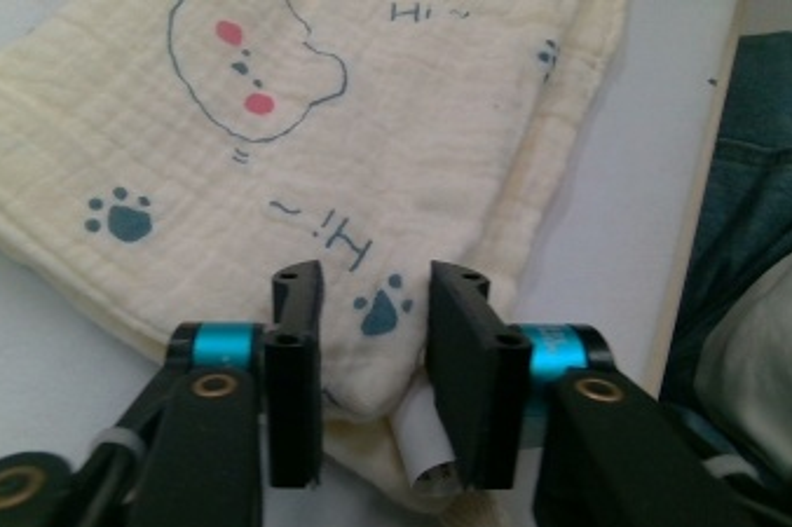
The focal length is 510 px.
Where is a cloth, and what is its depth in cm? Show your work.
Pixel: (193, 144)
Edges: (5, 51), (523, 256)
Size in pixels = sqrt((523 - 5)**2 + (256 - 51)**2) = 557 px
Real size ~ 14.2 cm
Distance = focal length * real size / size in pixels = 510 * 14.2 / 557 = 13.0 cm
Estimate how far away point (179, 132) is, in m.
0.118
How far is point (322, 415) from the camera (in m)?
0.084
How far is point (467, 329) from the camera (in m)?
0.079
